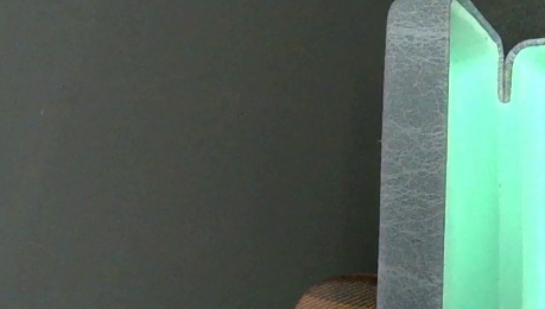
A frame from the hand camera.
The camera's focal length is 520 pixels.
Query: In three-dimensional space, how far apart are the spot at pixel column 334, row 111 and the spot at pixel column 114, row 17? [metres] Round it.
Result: 0.17
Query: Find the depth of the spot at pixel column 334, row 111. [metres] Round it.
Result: 0.22
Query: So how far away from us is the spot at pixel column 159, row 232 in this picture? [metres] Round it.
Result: 0.29
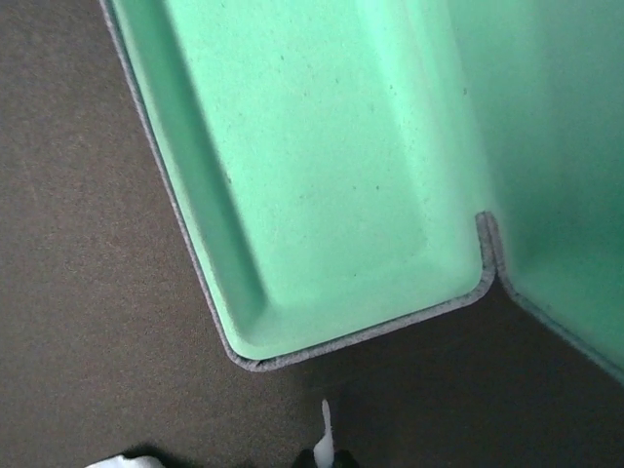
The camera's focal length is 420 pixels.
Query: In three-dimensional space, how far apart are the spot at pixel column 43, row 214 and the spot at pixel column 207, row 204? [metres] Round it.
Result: 0.04
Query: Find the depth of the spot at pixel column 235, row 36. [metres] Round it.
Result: 0.10
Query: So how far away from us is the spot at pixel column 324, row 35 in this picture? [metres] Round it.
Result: 0.10
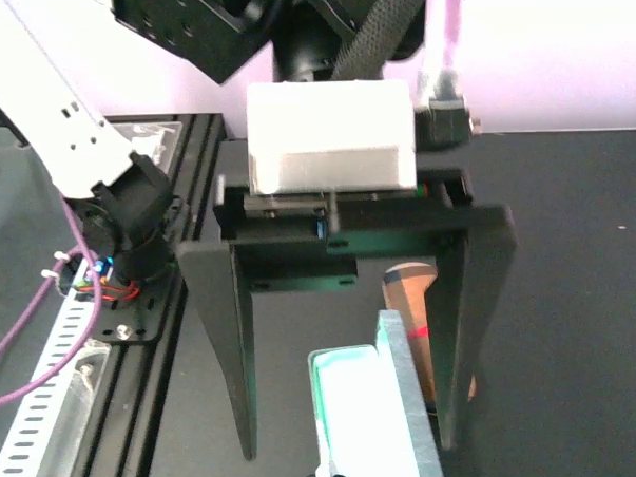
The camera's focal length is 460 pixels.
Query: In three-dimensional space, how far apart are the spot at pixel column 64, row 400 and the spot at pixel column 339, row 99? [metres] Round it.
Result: 0.44
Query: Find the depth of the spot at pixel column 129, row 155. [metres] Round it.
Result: 0.42
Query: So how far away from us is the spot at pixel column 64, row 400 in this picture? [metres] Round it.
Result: 0.43
